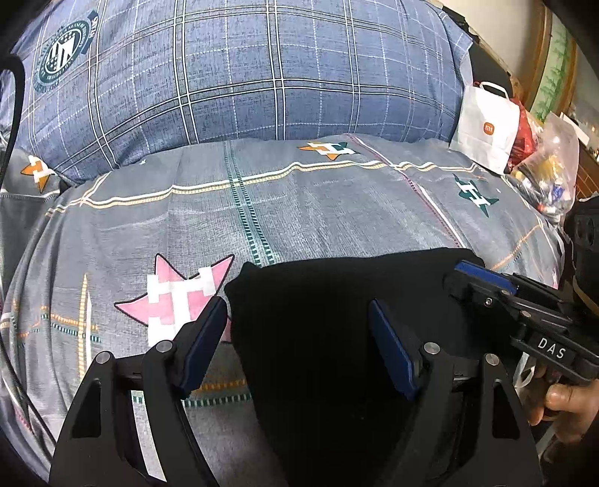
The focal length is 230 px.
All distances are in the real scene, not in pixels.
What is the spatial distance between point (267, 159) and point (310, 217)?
0.411ft

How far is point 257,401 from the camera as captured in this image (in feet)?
0.33

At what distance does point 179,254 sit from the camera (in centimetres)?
17.4

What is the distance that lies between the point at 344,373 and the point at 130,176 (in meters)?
0.35

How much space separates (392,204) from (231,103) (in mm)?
292

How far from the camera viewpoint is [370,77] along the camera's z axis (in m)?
0.36

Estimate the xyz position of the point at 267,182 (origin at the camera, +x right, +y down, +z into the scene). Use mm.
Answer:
(-33, -70, 249)

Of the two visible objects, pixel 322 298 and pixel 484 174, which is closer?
pixel 322 298

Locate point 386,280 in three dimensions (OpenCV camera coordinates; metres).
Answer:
(0.060, 0.024, 0.144)

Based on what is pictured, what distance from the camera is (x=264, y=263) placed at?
0.18 meters

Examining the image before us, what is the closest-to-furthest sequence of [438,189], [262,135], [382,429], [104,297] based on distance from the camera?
[382,429], [104,297], [438,189], [262,135]

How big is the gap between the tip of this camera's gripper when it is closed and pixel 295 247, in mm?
71

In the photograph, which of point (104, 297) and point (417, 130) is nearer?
point (104, 297)

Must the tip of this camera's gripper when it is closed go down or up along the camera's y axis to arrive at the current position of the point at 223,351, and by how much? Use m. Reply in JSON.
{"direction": "down", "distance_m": 0.033}

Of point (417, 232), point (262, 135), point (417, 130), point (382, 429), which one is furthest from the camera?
point (417, 130)

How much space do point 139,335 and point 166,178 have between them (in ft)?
0.64

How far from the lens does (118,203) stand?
212 mm

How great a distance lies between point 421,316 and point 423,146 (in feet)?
1.47

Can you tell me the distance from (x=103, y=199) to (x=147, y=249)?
14.6cm

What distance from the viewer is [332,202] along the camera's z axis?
23.7 cm

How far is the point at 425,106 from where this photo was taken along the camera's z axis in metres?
0.43

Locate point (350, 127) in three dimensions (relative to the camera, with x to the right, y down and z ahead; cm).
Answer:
(11.1, -24.3, 42.1)

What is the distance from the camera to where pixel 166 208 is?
0.21 meters

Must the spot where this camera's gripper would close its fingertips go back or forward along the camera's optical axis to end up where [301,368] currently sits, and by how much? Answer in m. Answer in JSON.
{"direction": "back", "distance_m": 0.020}

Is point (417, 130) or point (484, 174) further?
point (417, 130)

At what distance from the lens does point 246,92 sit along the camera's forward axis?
31.0 cm

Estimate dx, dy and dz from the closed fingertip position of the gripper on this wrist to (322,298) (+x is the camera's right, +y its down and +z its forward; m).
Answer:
(0.015, -0.004, 0.000)
